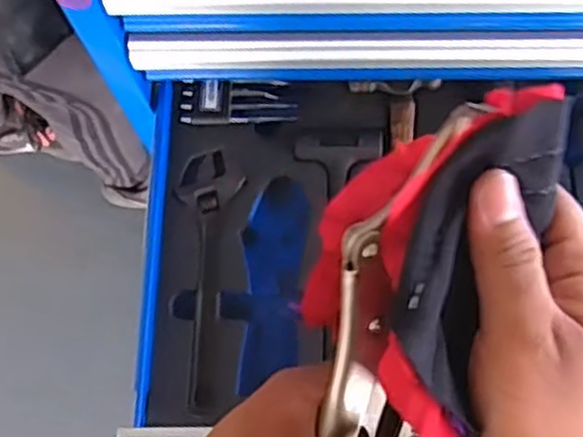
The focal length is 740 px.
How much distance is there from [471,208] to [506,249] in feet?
0.062

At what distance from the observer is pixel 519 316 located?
24.6 cm

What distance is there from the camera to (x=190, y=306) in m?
0.696

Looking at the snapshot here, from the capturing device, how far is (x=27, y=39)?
805 millimetres

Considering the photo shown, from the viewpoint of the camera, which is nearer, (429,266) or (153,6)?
(429,266)

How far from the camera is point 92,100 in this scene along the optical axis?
0.990 m

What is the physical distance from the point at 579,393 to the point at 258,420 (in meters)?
0.118

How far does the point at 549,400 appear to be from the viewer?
0.244m

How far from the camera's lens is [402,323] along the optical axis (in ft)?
0.796

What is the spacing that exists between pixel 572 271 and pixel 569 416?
0.051 meters

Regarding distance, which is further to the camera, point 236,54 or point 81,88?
point 81,88

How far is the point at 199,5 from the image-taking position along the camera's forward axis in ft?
2.135

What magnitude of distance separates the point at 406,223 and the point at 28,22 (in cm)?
65.5

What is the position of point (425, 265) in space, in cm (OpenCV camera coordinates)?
(4.6, 1.6, 24.8)

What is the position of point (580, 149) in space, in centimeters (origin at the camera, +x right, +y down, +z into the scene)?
(29.3, -7.0, 73.0)

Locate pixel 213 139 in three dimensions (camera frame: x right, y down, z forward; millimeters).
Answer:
(-79, -80, 752)

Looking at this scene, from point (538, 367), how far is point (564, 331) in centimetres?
1.5

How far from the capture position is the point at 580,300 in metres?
0.255

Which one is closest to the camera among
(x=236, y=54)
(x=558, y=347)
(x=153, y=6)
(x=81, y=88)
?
(x=558, y=347)

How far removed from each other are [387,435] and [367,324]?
0.052 meters

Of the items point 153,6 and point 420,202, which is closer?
point 420,202

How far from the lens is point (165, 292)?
0.708 m

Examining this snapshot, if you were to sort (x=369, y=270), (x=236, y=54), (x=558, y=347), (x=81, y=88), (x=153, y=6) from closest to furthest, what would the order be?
(x=558, y=347), (x=369, y=270), (x=153, y=6), (x=236, y=54), (x=81, y=88)
